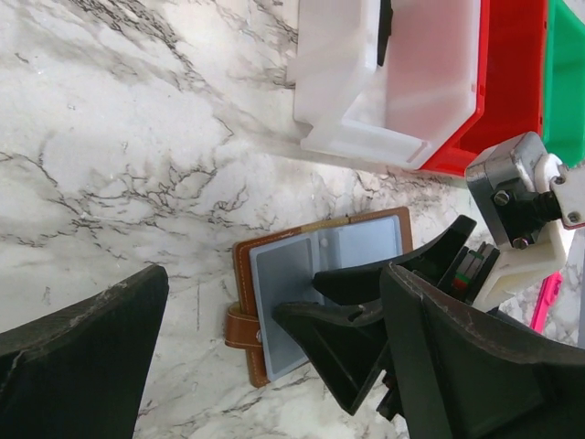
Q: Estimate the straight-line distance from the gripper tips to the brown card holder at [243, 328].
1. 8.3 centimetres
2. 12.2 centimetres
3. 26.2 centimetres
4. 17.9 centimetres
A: 2. 12.2 centimetres
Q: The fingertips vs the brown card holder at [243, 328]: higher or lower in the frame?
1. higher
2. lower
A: 1. higher
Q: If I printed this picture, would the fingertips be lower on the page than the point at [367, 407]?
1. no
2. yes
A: 1. no
